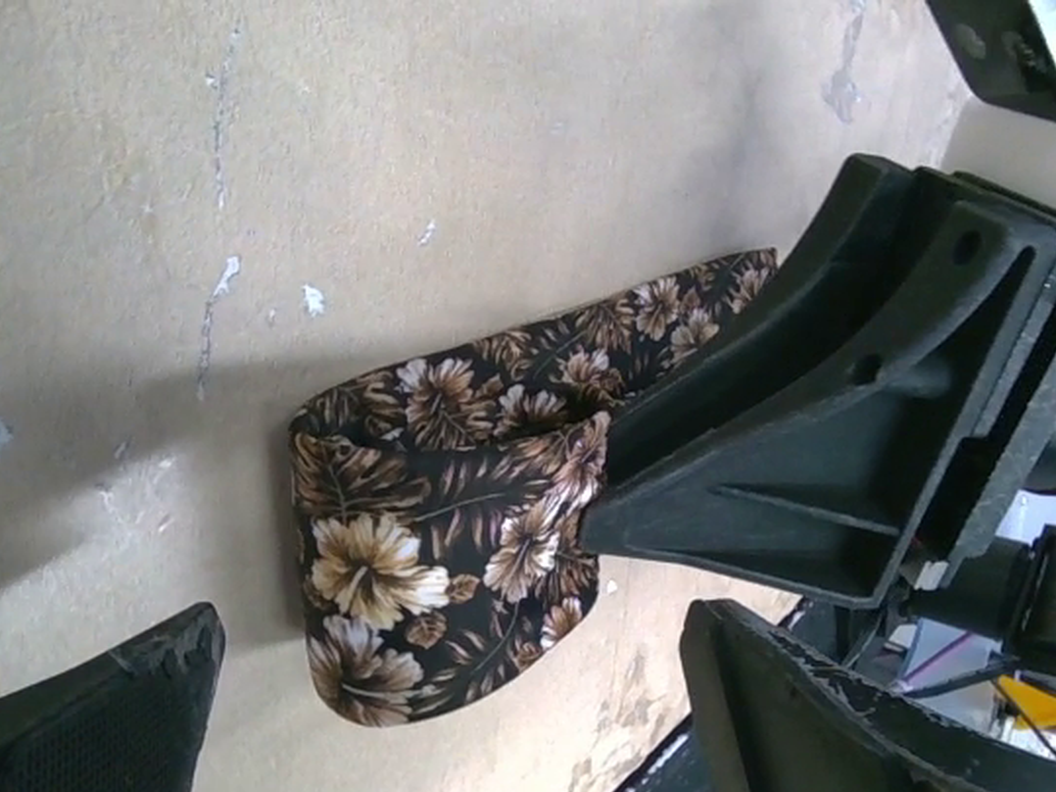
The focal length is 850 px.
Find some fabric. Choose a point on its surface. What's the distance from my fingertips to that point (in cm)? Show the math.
Where the fingertips would meet: at (468, 621), depth ~ 14.8 cm
Fabric: at (461, 485), depth ~ 17.3 cm
Forward = object depth - fingertip depth = 17.3 - 14.8 = 2.5 cm
Right of the fingertips ~ -0.3 cm
Down from the fingertips ~ -2.4 cm
Straight-line distance = sqrt(forward**2 + right**2 + down**2) = sqrt(2.5**2 + (-0.3)**2 + (-2.4)**2) = 3.5 cm
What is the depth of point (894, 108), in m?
0.389
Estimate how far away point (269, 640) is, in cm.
20.2
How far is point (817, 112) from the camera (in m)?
0.338
